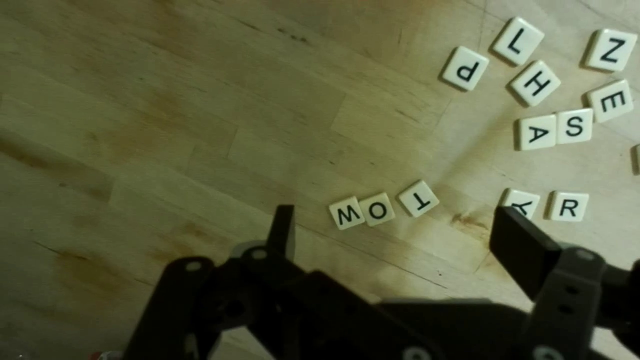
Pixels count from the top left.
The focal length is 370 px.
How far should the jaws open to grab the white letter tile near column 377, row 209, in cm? 1.9 cm
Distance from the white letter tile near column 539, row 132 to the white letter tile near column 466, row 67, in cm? 5.7 cm
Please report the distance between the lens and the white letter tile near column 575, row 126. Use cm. 20.6 cm
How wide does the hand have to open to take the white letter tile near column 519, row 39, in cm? 1.9 cm
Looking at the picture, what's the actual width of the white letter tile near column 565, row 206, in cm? 2.0 cm
